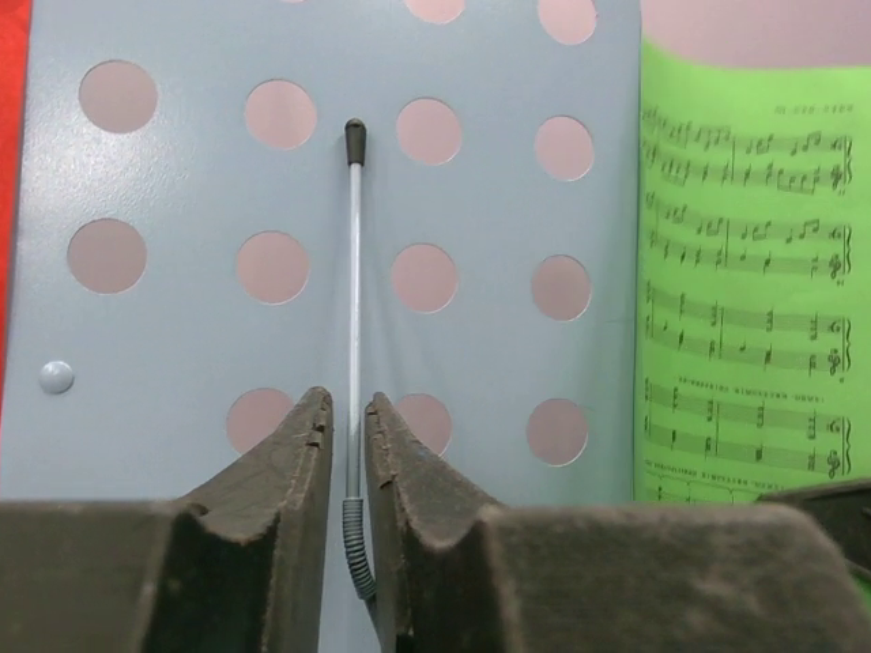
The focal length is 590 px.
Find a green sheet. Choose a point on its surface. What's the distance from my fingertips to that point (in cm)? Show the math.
Where the fingertips would meet: pixel (345, 402), depth: about 14.9 cm
Green sheet: pixel (780, 366), depth: about 18.1 cm
Forward = object depth - fingertip depth = 18.1 - 14.9 = 3.2 cm
Right of the fingertips: about 13.5 cm
Down from the fingertips: about -0.7 cm
Total distance = sqrt(forward^2 + right^2 + down^2) = sqrt(3.2^2 + 13.5^2 + (-0.7)^2) = 13.9 cm
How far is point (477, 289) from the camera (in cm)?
17.2
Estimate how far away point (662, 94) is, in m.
0.190
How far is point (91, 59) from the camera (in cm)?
15.3
